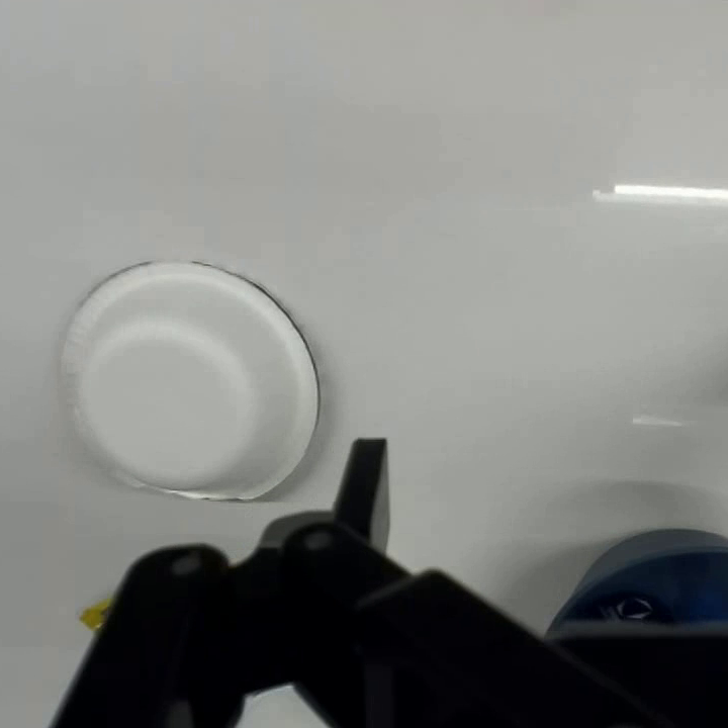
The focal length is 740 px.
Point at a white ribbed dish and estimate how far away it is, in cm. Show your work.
Location: (189, 378)
Endpoints: (61, 354), (320, 406)
Apparent span = √((320 − 61)² + (406 − 354)²) = 264 px
Physical span ≈ 15.9 cm
Distance from the camera = focal length × physical span / apparent span = 740 × 15.9 / 264 = 44.6 cm
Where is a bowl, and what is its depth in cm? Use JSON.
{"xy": [700, 605], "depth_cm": 46.0}
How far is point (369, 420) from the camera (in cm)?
44.5
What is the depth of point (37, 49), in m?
0.385
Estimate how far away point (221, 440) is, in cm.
44.6
